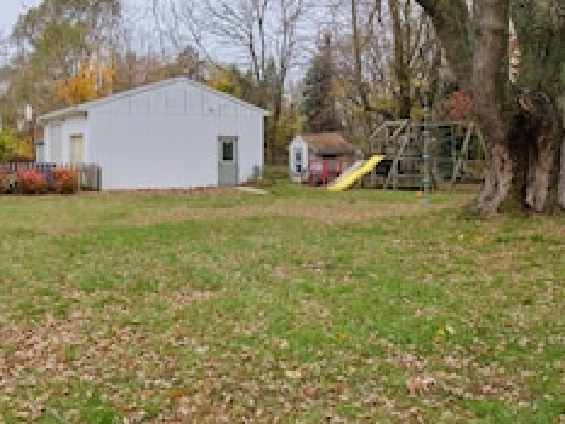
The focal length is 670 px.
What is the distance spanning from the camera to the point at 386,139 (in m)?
24.0

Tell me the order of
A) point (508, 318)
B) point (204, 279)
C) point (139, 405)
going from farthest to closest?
point (204, 279), point (508, 318), point (139, 405)

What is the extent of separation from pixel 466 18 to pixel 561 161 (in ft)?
8.26

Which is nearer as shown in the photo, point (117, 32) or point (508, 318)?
point (508, 318)

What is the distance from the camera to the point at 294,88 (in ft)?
136

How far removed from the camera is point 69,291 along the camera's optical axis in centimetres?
685

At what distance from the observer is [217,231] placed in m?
11.0

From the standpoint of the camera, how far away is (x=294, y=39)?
33.2 metres

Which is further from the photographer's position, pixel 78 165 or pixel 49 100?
pixel 49 100

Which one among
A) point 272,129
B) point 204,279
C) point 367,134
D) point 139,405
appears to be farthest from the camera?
point 272,129

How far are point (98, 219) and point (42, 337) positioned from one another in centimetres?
835

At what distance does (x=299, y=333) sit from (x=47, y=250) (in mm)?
5297

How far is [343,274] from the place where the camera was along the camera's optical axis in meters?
7.34

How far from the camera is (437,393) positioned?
165 inches

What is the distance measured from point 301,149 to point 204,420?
2720 centimetres

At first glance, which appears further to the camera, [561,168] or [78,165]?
[78,165]

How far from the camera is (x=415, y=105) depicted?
2771 centimetres

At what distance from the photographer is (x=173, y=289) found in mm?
6876

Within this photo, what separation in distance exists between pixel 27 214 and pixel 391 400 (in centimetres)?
1209

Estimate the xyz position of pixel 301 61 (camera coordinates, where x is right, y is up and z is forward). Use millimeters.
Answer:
(948, 8093, 34980)

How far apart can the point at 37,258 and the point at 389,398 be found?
6.02 m

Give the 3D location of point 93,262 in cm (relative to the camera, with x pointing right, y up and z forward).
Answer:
(-237, -60, 835)

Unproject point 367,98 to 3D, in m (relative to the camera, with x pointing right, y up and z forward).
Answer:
(3.62, 5.08, 29.05)
